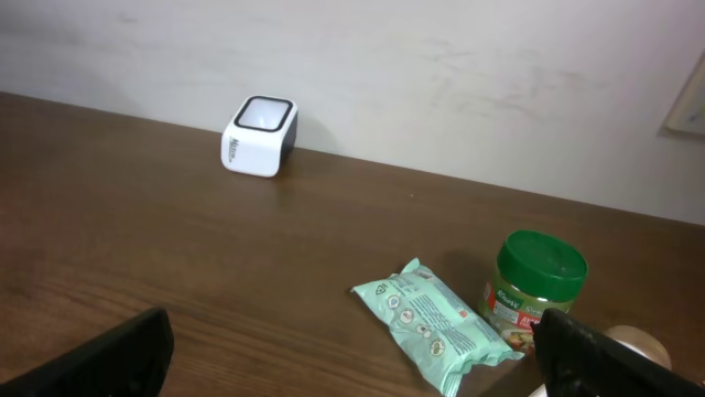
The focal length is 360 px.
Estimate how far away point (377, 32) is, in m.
0.54
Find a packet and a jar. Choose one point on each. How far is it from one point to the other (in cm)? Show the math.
Packet: pixel (444, 336), depth ≈ 26.4 cm
Jar: pixel (540, 276), depth ≈ 26.9 cm
Difference in the image plane ≈ 8.6 cm
Depth difference = 26.9 − 26.4 = 0.5 cm
Straight-line distance = √(difference in the image plane² + depth difference²) = √(8.6² + 0.5²) = 8.6 cm
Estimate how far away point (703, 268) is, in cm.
45.5
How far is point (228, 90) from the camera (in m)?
0.63
